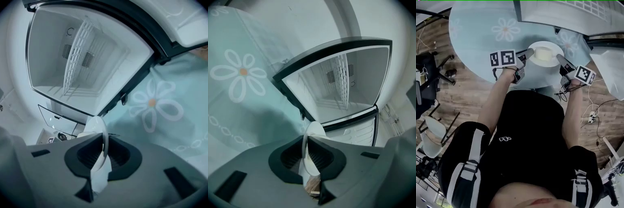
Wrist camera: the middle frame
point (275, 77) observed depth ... 157 mm
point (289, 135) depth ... 185 mm
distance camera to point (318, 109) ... 485 mm
